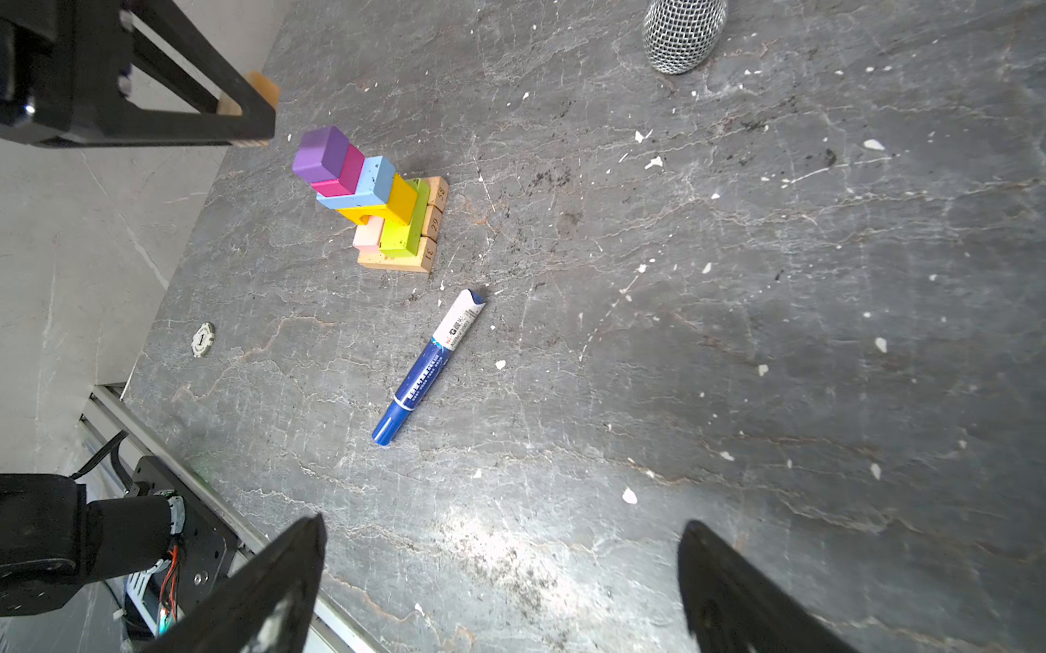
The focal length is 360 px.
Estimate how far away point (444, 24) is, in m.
0.387
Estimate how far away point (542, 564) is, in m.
0.219
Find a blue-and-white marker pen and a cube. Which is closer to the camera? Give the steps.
Blue-and-white marker pen: pixel (431, 368), depth ≈ 26.8 cm
Cube: pixel (263, 90), depth ≈ 19.2 cm
Compare the depths: 19.2 < 26.8
Closer: cube
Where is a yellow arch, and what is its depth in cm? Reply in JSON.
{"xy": [396, 205], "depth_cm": 27.9}
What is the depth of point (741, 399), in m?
0.197
